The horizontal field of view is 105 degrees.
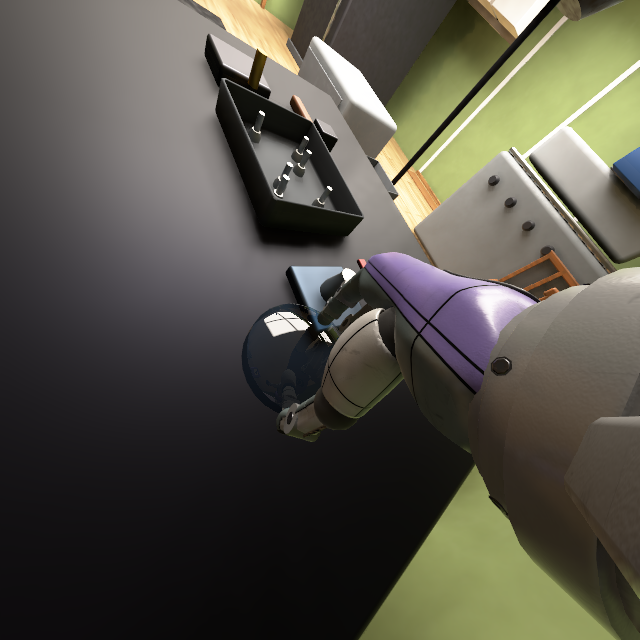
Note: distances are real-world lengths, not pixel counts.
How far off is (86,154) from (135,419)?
331 millimetres

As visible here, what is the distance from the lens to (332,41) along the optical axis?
2.943 m

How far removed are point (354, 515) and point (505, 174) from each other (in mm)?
2980

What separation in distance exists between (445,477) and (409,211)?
3437 millimetres

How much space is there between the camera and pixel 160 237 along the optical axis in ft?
0.999

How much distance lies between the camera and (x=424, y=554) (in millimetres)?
1063

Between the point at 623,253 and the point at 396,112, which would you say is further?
the point at 396,112

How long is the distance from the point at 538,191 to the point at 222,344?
2.908m

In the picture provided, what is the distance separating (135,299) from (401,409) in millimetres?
399

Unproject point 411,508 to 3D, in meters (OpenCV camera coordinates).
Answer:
(0.124, 0.255, 0.327)

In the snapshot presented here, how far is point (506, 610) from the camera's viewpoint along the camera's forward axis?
74.1 cm

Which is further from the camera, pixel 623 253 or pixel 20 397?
pixel 623 253

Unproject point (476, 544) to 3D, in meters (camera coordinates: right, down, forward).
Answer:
(0.651, 0.934, 1.005)

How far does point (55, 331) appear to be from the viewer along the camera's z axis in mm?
212

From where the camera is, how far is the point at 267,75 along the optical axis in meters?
0.709

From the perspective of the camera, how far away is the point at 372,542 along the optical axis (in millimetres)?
279

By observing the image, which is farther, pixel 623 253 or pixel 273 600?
pixel 623 253

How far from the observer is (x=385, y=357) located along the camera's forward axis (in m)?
0.086

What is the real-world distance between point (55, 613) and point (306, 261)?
430 millimetres

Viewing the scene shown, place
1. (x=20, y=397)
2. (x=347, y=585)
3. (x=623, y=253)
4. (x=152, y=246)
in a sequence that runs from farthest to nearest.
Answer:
(x=623, y=253) > (x=152, y=246) > (x=347, y=585) > (x=20, y=397)

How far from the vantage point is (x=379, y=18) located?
2.913 m

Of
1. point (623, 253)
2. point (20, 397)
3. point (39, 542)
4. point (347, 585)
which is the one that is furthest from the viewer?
point (623, 253)

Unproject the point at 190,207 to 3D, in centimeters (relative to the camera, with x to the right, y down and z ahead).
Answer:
(-18.8, -16.3, 35.0)
